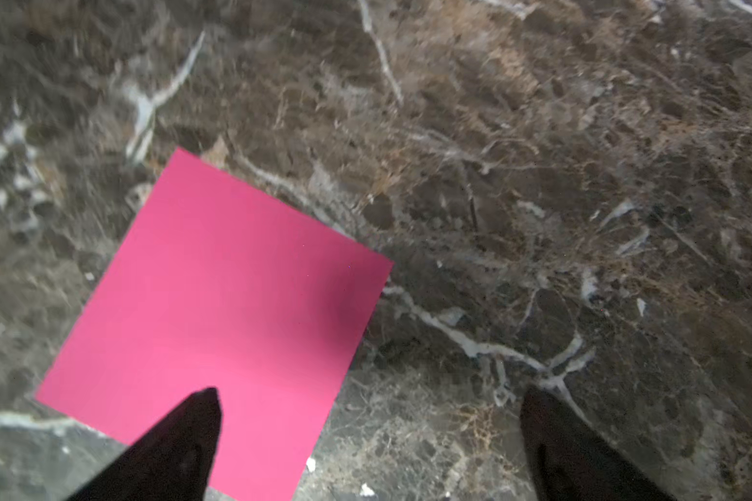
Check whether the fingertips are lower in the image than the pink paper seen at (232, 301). yes
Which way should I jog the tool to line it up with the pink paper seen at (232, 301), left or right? left
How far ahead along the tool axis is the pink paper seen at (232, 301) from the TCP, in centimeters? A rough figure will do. ~6 cm
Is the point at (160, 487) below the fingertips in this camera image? yes
